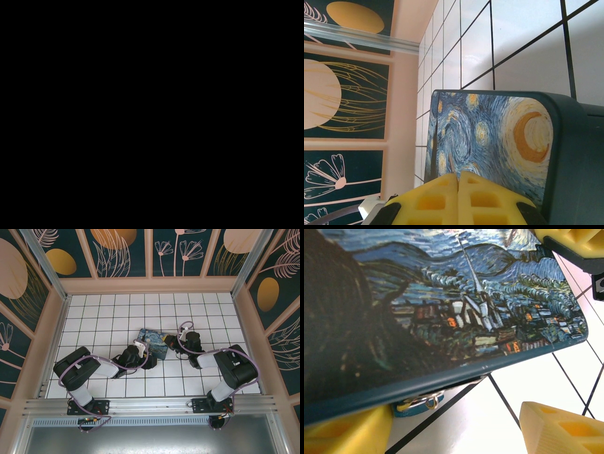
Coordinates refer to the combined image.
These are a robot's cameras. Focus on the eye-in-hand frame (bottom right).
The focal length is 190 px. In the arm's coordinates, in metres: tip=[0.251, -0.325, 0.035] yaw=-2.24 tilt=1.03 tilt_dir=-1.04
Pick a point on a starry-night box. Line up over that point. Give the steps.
Starry-night box: pixel (444, 313)
Going straight down, the gripper lands at: (433, 414)
Offset right in the picture: about -0.034 m, after correcting for the viewing angle (in raw pixels, the point is right of the landing spot)
Offset up in the picture: about 0.017 m
Picture right, in the arm's axes = (cos(yaw), sin(yaw)) = (cos(-2.24), sin(-2.24)) = (-0.620, -0.784)
Picture up, in the arm's axes = (-sin(yaw), cos(yaw)) = (0.784, -0.620)
Move = offset right * picture right + offset up * picture up = -0.034 * (-0.620, -0.784) + 0.017 * (0.784, -0.620) = (0.034, 0.016) m
Target = tip + move = (0.251, -0.325) + (0.034, 0.016) = (0.285, -0.309) m
Length of the move = sqrt(0.034^2 + 0.016^2) = 0.038 m
Already lined up (within 0.02 m)? 0.038 >= 0.02, so no
